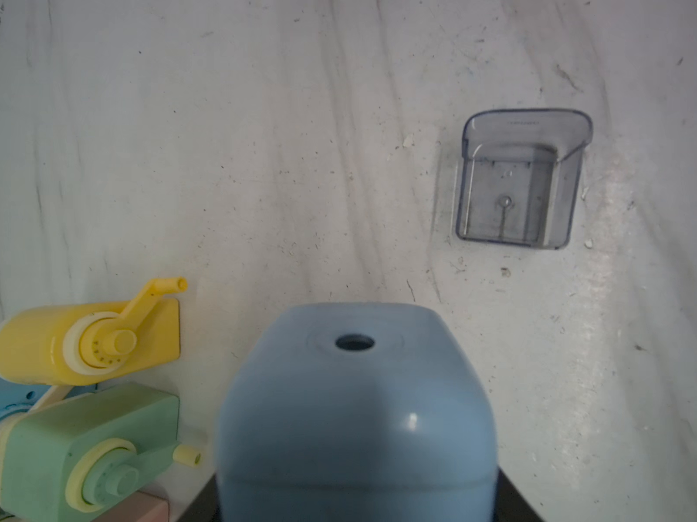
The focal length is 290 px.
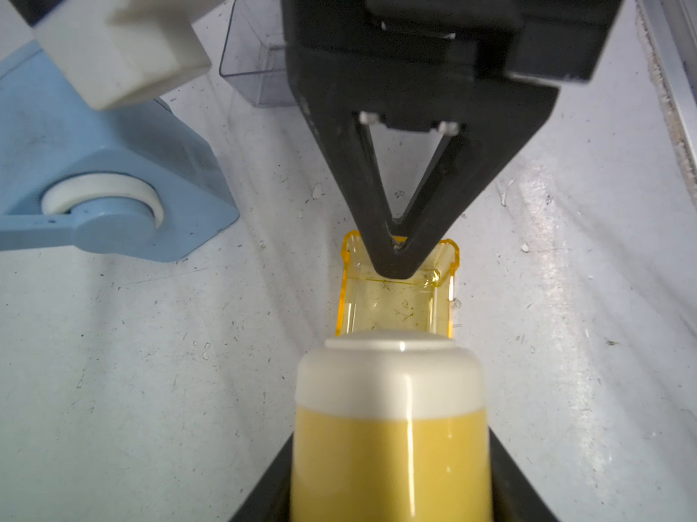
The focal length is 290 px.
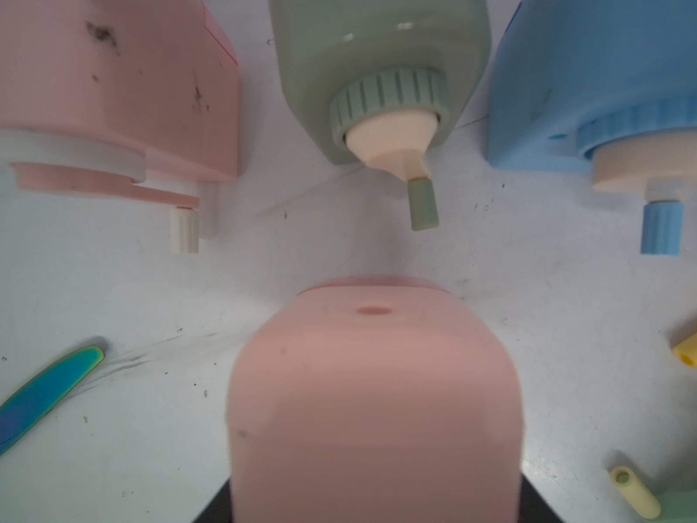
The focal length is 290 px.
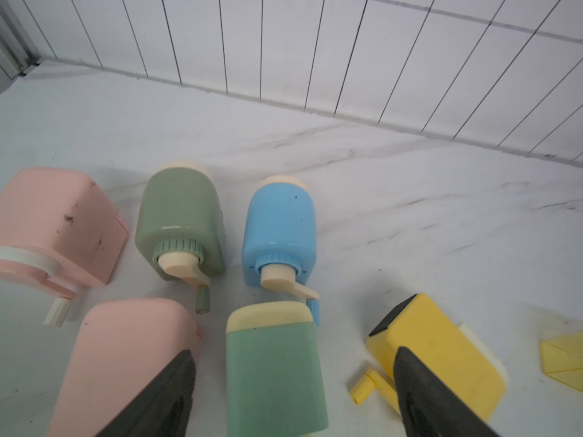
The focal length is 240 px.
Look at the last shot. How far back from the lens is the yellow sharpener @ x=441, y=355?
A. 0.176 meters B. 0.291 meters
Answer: A
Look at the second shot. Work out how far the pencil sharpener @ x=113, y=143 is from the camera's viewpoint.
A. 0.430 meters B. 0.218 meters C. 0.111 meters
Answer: C
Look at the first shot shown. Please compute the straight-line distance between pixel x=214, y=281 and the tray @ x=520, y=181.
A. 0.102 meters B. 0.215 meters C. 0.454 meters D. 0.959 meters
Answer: B
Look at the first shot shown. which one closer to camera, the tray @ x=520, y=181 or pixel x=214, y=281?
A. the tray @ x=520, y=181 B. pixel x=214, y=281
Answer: A
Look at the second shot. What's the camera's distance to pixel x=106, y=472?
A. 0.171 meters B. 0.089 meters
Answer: A
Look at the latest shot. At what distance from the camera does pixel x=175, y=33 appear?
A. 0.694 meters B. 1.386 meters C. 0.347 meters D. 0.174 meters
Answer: C
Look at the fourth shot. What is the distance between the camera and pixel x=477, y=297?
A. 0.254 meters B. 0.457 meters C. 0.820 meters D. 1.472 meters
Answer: A
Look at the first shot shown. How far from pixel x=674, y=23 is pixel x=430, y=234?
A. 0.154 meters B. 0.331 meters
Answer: A
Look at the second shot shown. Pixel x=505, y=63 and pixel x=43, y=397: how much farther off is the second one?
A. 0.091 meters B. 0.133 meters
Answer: B
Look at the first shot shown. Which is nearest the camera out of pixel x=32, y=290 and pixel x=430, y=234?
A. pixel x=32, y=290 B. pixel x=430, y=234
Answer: B
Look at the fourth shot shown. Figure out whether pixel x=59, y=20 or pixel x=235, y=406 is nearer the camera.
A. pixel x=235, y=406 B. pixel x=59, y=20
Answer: A
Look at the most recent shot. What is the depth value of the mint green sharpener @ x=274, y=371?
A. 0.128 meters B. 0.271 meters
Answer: A
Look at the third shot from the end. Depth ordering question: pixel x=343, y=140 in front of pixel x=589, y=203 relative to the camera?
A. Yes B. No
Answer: A
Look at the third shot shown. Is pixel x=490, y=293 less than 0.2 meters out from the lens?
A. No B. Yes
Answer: B
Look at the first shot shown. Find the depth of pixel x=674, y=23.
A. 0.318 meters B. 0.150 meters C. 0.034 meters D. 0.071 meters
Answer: B
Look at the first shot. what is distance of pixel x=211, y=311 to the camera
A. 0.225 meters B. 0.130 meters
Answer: A
